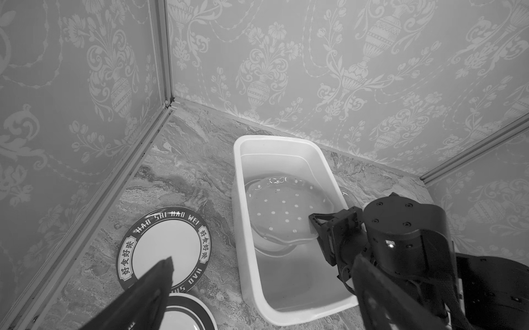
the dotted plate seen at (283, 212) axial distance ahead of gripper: 249 mm
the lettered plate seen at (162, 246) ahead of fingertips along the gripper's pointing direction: 230 mm
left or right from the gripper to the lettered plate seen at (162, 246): left
